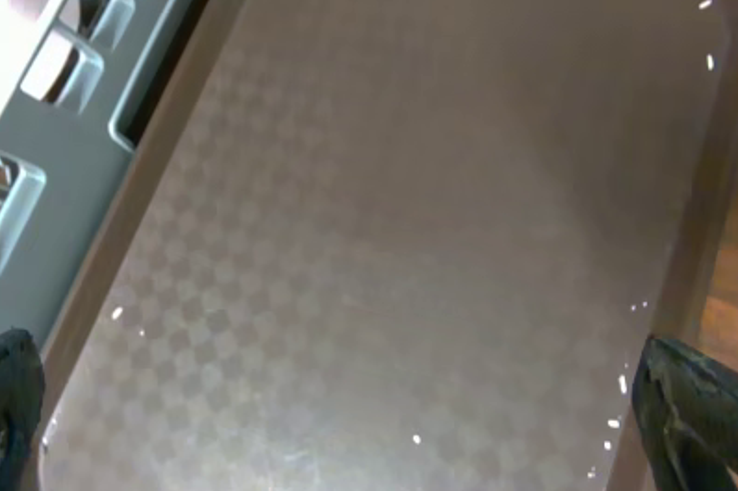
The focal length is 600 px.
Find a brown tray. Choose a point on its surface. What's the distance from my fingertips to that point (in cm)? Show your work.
Where the fingertips would meet: pixel (328, 387), depth ≈ 9.5 cm
Brown tray: pixel (444, 143), depth ≈ 31.7 cm
Forward = object depth - fingertip depth = 31.7 - 9.5 = 22.2 cm
Right of the fingertips ≈ 6.0 cm
Down from the fingertips ≈ -4.7 cm
Total distance = sqrt(forward^2 + right^2 + down^2) = sqrt(22.2^2 + 6.0^2 + (-4.7)^2) = 23.5 cm
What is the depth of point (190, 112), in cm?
37.3
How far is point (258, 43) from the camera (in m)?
0.375
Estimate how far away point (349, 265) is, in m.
0.313
